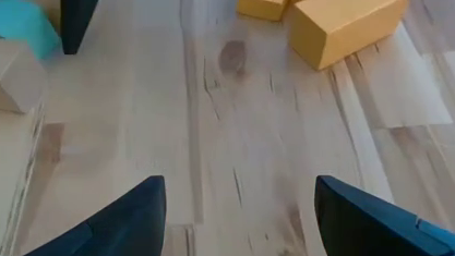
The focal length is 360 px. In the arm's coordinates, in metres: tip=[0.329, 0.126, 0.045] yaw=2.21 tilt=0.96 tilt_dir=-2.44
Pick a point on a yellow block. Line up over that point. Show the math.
Yellow block: at (348, 15)
Spot straight below the gripper: (248, 245)
Error right in the image ~ 0.060 m
Error up in the image ~ 0.111 m
Image right, in the arm's axes = (cos(yaw), sin(yaw)) = (cos(2.21), sin(2.21)) = (-0.597, 0.803)
Image up, in the arm's axes = (-sin(yaw), cos(yaw)) = (-0.803, -0.597)
Move = error right * image right + error up * image up = 0.060 * (-0.597, 0.803) + 0.111 * (-0.803, -0.597) = (-0.125, -0.018) m
Target = tip + move = (0.329, 0.126) + (-0.125, -0.018) = (0.204, 0.108) m
Distance to move = sqrt((-0.125)**2 + (-0.018)**2) = 0.126 m
Lined up to begin with (within 0.02 m)? 0.126 >= 0.02, so no
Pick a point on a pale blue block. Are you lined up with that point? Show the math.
Pale blue block: at (13, 20)
Spot straight below the gripper: (248, 245)
Error right in the image ~ -0.131 m
Error up in the image ~ 0.124 m
Image right, in the arm's axes = (cos(yaw), sin(yaw)) = (cos(2.21), sin(2.21)) = (-0.597, 0.803)
Image up, in the arm's axes = (-sin(yaw), cos(yaw)) = (-0.803, -0.597)
Move = error right * image right + error up * image up = -0.131 * (-0.597, 0.803) + 0.124 * (-0.803, -0.597) = (-0.021, -0.179) m
Target = tip + move = (0.329, 0.126) + (-0.021, -0.179) = (0.308, -0.053) m
Distance to move = sqrt((-0.021)**2 + (-0.179)**2) = 0.180 m
Lined up (within 0.02 m)? 0.180 >= 0.02, so no
